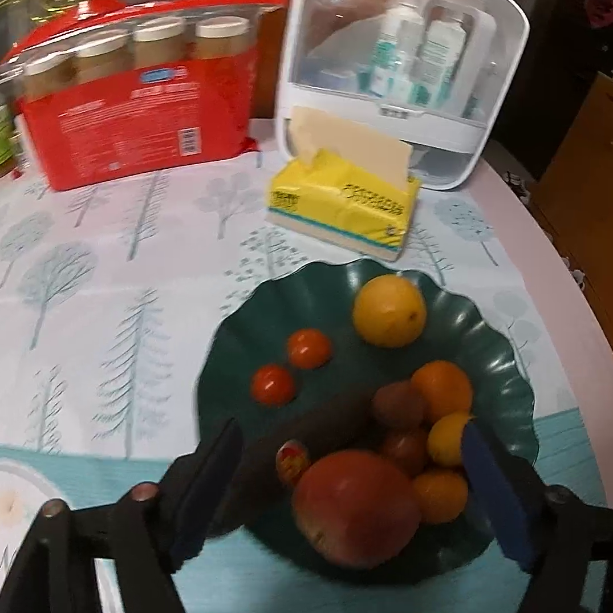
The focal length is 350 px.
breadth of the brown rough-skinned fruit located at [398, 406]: 33 millimetres.
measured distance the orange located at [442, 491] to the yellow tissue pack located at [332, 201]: 249 millimetres.
